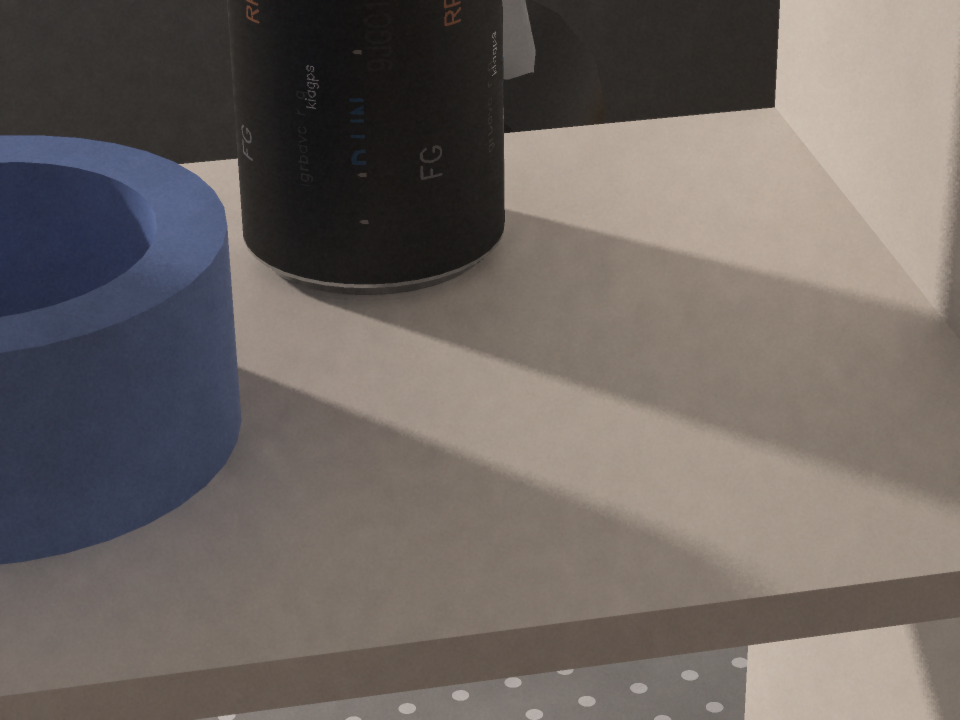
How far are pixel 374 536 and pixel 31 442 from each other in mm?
72

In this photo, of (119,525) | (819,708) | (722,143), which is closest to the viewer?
(119,525)

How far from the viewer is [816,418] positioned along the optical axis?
52.8 centimetres

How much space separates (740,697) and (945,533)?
405mm

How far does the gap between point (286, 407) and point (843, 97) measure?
18.0 cm

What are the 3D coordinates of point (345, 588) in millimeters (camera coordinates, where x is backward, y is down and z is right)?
(-473, 45, -27)

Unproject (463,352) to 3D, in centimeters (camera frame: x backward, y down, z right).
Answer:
(-55.7, -0.2, -0.4)

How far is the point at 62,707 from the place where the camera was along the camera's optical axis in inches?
17.64

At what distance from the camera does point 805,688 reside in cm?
71.3

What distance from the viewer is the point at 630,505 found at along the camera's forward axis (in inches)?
19.62

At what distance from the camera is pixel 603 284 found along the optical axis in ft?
1.92

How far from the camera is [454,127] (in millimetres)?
565

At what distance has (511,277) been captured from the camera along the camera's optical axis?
0.59 meters

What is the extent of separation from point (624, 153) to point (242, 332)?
0.14 metres

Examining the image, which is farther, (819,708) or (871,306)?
(819,708)

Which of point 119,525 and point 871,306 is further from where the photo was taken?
point 871,306

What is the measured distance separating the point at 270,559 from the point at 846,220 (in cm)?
20.5

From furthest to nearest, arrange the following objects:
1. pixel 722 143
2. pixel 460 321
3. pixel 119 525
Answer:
pixel 722 143 → pixel 460 321 → pixel 119 525

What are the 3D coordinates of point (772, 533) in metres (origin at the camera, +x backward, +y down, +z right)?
(-0.488, 0.035, 0.060)

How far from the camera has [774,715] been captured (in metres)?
0.75

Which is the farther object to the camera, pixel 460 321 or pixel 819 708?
pixel 819 708

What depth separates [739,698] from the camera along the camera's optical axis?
2.894 ft

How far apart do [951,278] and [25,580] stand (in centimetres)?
22.6
